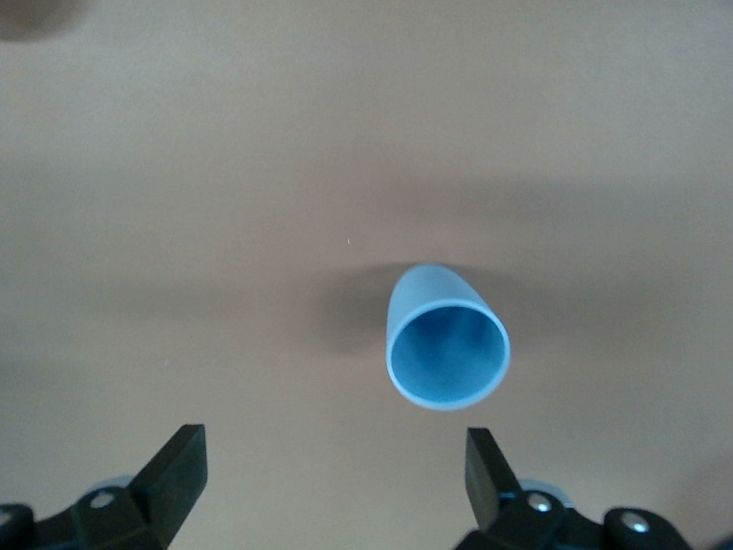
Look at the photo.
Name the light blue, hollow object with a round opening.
A plastic-looking cup
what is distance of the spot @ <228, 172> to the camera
340 millimeters
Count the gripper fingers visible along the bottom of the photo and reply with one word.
Two
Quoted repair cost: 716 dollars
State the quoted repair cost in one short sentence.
The quoted repair cost is 716 dollars.
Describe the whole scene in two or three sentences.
A light blue cup sits on a plain, pale greyish-beige surface, with its open end facing the camera. Two black gripper fingers reach in from the bottom corners of the photo. Soft shadows fall across the otherwise bare surface.
